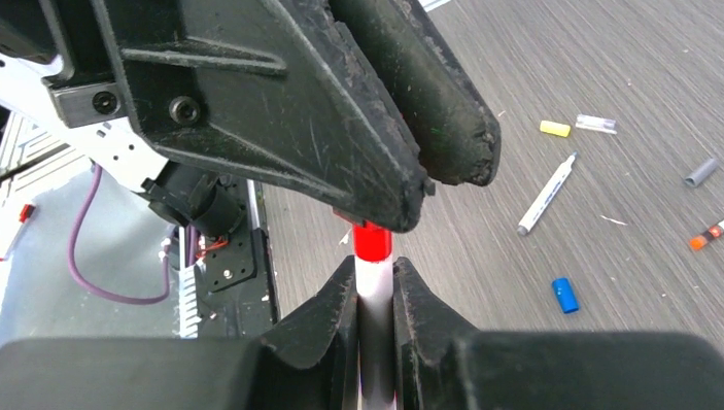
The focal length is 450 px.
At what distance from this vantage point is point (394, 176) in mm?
89

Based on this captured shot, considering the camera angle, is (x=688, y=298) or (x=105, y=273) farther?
(x=105, y=273)

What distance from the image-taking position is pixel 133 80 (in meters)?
0.11

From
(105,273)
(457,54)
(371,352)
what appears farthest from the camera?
(105,273)

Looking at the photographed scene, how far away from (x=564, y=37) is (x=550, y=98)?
0.327 ft

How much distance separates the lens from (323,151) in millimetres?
101

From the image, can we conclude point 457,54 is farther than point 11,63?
Yes

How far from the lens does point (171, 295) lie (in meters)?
0.60

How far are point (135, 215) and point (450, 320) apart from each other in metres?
0.72

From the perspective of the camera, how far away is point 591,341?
0.03m

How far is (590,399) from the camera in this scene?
0.03 m

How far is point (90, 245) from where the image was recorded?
71.6 cm

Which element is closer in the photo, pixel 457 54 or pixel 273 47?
pixel 273 47

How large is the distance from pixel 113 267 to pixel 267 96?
0.67 meters

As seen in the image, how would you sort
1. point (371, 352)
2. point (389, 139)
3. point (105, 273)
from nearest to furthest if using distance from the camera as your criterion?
point (389, 139) → point (371, 352) → point (105, 273)

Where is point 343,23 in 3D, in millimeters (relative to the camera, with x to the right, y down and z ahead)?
(-3, -35, 86)

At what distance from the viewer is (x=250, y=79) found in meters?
0.10

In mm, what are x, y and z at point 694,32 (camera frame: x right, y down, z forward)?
(385, -200, 493)

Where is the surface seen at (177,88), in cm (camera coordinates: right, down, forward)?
(-4.5, -2.9, 11.2)

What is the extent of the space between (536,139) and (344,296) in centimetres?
46.2

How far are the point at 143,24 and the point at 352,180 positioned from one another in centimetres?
6.0

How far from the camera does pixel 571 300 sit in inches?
15.67

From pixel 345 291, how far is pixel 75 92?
0.273ft
